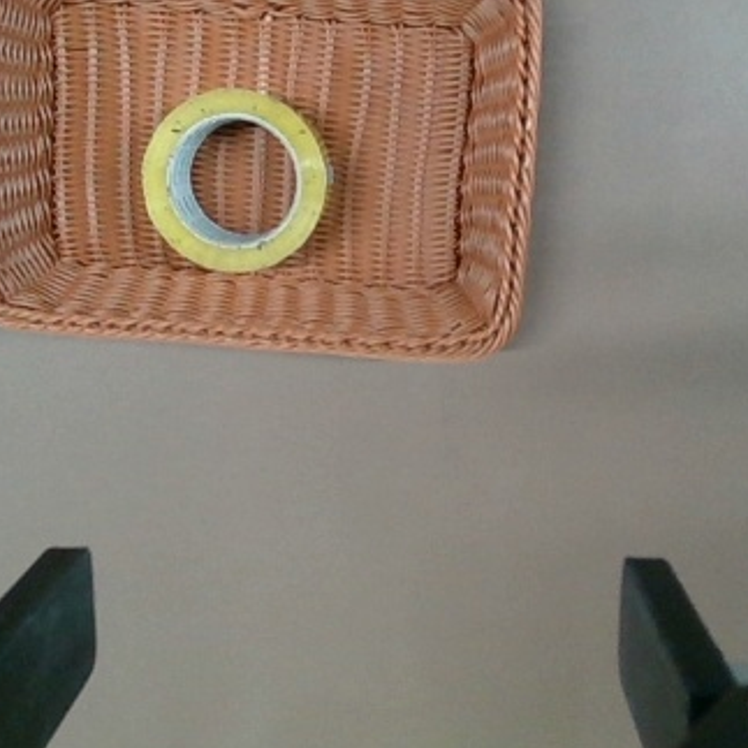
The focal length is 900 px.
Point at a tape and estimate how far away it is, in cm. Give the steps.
Position in the image: (214, 246)
Opposite edges: (151, 139), (315, 221)
Size in pixels = √((315 - 151)² + (221 - 139)²) = 183 px
True size ≈ 11.2 cm
Distance = focal length · true size / size in pixels = 900 · 11.2 / 183 = 55.1 cm
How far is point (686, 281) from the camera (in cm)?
61.8
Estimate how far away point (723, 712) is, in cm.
10.8
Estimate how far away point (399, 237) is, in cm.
60.9
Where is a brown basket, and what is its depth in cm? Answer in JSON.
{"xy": [96, 24], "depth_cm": 58.9}
